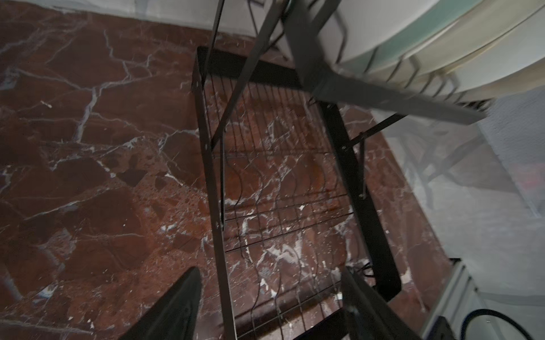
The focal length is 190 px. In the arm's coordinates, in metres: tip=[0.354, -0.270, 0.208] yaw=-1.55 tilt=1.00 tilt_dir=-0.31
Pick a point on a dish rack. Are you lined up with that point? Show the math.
Dish rack: at (294, 216)
Where the gripper would land if lowered straight down: (201, 274)
Gap right in the image ≈ 0.148 m
Gap up in the image ≈ 0.084 m
Image right, in the arm's axes = (cos(yaw), sin(yaw)) = (cos(-1.55), sin(-1.55)) = (0.021, -1.000)
Image up, in the arm's axes = (-sin(yaw), cos(yaw)) = (1.000, 0.021)
Move = gap right × image right + gap up × image up = 0.148 × (0.021, -1.000) + 0.084 × (1.000, 0.021) = (0.087, -0.146) m
New position = tip + move = (0.354, -0.270) + (0.087, -0.146) = (0.441, -0.416) m
Length of the move = √(0.087² + (-0.146)²) = 0.170 m
Lined up (within 0.02 m)? 0.170 ≥ 0.02, so no
